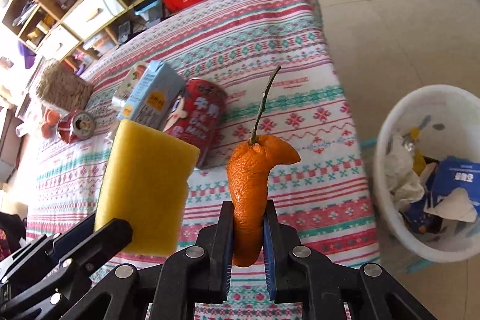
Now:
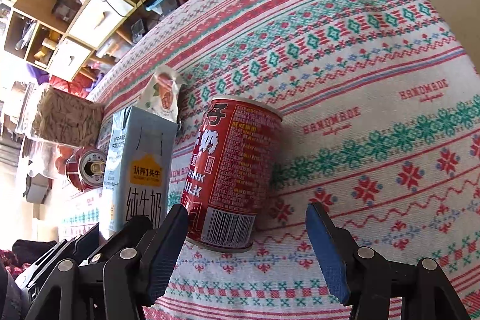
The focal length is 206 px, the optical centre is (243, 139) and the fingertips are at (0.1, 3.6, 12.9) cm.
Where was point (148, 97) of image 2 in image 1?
[128, 80]
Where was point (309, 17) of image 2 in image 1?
[235, 40]
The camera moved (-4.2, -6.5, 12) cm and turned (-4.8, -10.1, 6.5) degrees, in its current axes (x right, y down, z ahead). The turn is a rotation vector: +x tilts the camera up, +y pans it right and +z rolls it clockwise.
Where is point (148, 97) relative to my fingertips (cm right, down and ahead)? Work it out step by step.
In image 1: (128, 80)
Lens distortion: too large to triangulate
Estimated depth: about 24.0 cm
Right of the camera: about -12.2 cm
Down from the camera: about -5.4 cm
From the fingertips = (right, down, depth) - fingertips = (-12.2, -5.4, 24.0) - (0.1, 3.6, 12.9) = (-12.3, -9.0, 11.1) cm
Would closing now pinch that exact spot? no
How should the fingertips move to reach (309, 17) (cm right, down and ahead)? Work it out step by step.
In image 1: (235, 40)
Lens distortion: too large to triangulate
Estimated depth: about 16.5 cm
Right of the camera: about 6.3 cm
Down from the camera: about -11.6 cm
From the fingertips = (right, down, depth) - fingertips = (6.3, -11.6, 16.5) - (0.1, 3.6, 12.9) = (6.2, -15.2, 3.6) cm
Would closing now pinch that exact spot? no
